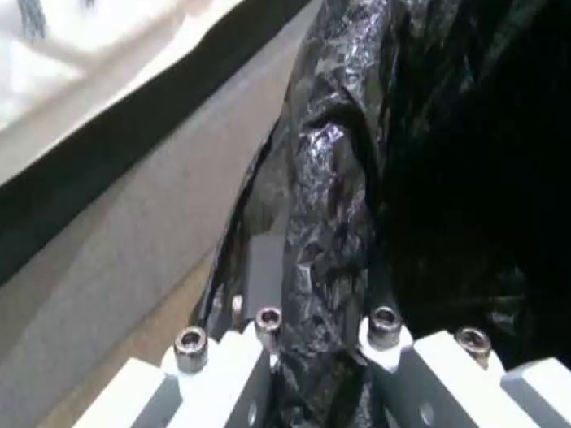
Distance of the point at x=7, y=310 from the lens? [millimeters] The point at x=7, y=310 sits about 382 mm away.
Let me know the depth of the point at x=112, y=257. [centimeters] About 46 cm.
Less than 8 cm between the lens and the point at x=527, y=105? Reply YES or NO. NO
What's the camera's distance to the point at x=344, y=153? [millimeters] The depth is 106 mm.
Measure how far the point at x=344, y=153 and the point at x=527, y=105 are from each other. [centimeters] Around 12 cm, point to point.
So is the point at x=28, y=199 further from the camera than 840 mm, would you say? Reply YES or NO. NO
